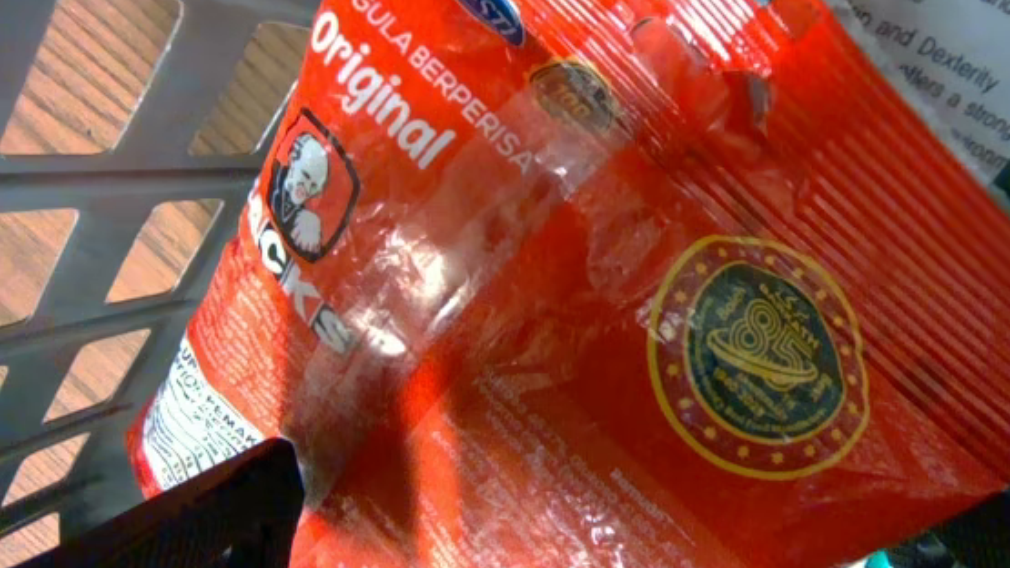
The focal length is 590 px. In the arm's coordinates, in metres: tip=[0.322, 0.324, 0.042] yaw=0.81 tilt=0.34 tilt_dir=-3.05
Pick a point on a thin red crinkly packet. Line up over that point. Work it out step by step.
Thin red crinkly packet: at (645, 326)
Where the gripper would land: (577, 473)
Error right in the image ≈ 0.012 m
Error up in the image ≈ 0.032 m
Image right, in the arm's axes = (cos(yaw), sin(yaw)) = (cos(0.81), sin(0.81)) = (0.689, 0.724)
Image up, in the arm's axes = (-sin(yaw), cos(yaw)) = (-0.724, 0.689)
Move = error right × image right + error up × image up = 0.012 × (0.689, 0.724) + 0.032 × (-0.724, 0.689) = (-0.015, 0.031) m
Goal = tip + move = (0.322, 0.324) + (-0.015, 0.031) = (0.307, 0.355) m
Distance to move = √((-0.015)² + 0.031²) = 0.034 m
Already lined up (within 0.02 m)? 0.034 ≥ 0.02, so no
